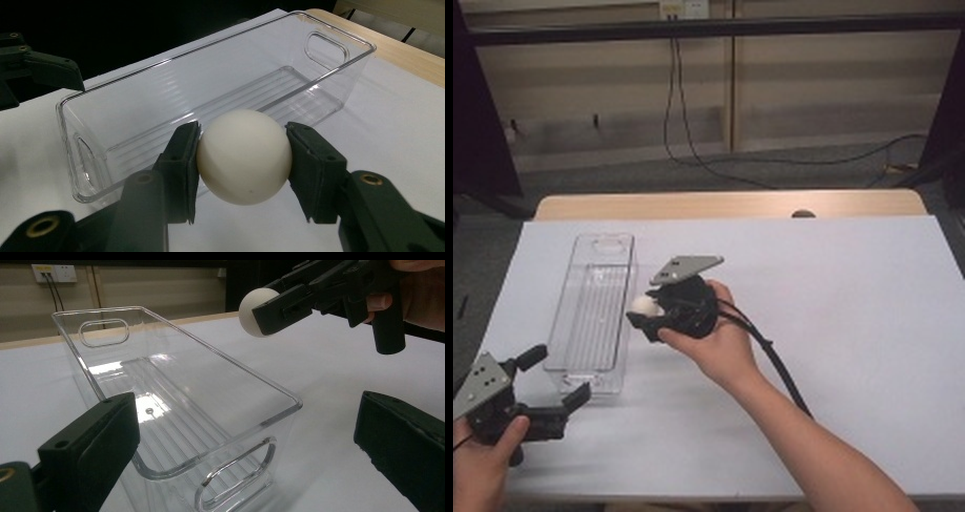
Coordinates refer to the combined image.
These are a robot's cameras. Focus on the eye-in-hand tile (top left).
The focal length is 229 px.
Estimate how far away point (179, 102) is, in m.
0.247
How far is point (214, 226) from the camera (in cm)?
18.0
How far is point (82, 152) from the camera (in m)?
0.161
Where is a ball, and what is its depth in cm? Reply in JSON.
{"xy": [243, 157], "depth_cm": 8.4}
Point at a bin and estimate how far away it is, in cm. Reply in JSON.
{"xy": [210, 94], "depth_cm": 26.7}
